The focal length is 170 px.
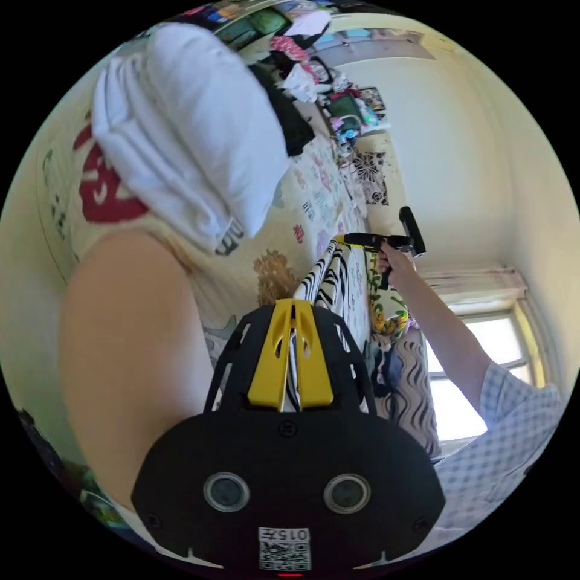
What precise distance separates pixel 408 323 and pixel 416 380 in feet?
2.02

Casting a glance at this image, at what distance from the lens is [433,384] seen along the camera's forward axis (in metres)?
1.37

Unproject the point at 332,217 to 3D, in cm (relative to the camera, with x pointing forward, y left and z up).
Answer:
(72.4, -19.0, 36.4)

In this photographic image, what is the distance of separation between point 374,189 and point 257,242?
200.6cm

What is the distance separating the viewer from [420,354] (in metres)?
1.30

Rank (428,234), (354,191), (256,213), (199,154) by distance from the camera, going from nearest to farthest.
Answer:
1. (199,154)
2. (256,213)
3. (354,191)
4. (428,234)

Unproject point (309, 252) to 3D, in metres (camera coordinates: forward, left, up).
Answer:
(0.481, -0.053, 0.126)

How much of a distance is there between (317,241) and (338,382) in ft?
1.70

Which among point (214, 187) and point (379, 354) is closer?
point (214, 187)

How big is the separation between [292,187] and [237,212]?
333mm

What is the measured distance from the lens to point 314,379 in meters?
0.07

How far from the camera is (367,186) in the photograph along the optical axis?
1578 millimetres

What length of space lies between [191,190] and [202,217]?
0.115 ft

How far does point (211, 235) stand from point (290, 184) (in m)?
0.35

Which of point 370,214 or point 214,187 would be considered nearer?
point 214,187

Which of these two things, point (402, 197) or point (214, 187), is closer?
point (214, 187)

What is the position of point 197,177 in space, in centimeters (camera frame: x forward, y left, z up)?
(14.5, 10.6, 13.3)

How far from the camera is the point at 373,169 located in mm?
1460

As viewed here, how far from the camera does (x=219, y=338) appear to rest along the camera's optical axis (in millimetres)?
229

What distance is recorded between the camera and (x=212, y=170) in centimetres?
14.1

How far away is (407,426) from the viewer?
860mm

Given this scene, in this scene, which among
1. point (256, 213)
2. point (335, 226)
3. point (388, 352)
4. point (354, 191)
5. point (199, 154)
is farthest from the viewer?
point (354, 191)

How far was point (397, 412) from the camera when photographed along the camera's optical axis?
0.99 m
